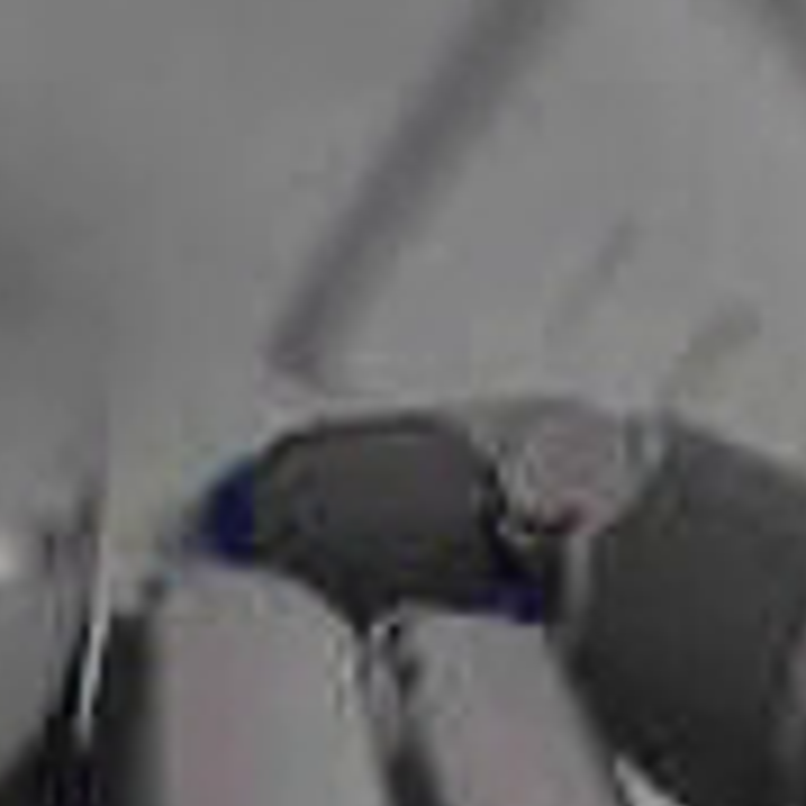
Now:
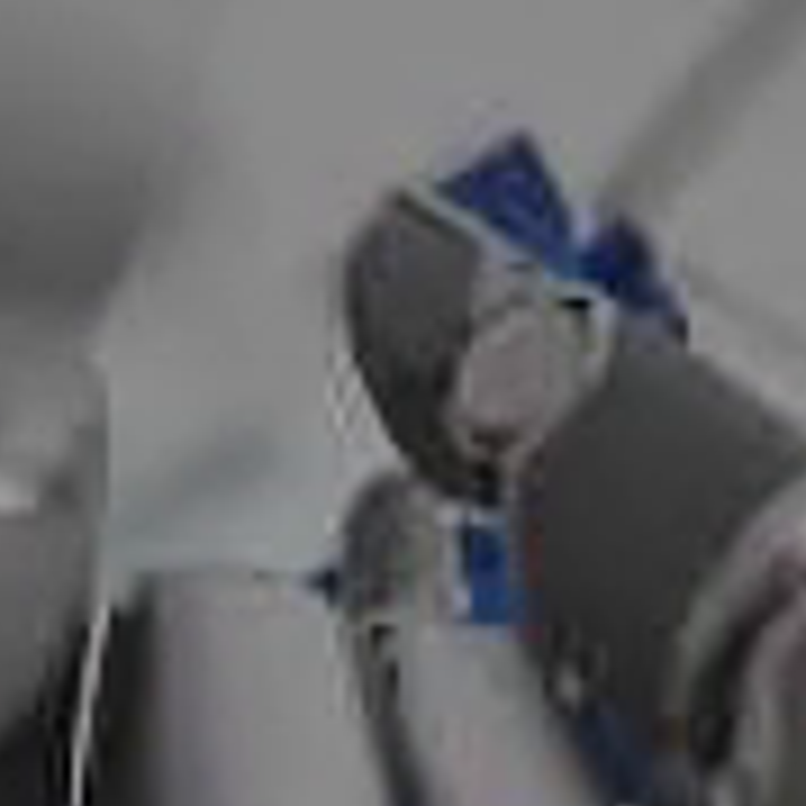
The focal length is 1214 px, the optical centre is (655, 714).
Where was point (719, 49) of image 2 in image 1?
[392, 155]
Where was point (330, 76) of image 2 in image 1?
out of view
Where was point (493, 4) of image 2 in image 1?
[107, 119]
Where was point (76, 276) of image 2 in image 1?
out of view
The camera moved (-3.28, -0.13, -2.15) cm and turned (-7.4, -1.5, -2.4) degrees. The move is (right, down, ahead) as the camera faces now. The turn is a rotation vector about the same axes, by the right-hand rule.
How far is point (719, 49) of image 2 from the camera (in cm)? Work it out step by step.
Match in image 1: (392, 155)
Lens distortion: too large to triangulate
Depth ≈ 14.8 cm
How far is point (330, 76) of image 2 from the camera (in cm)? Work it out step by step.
Match in image 1: out of view, so can't triangulate
Depth ≈ 12.3 cm
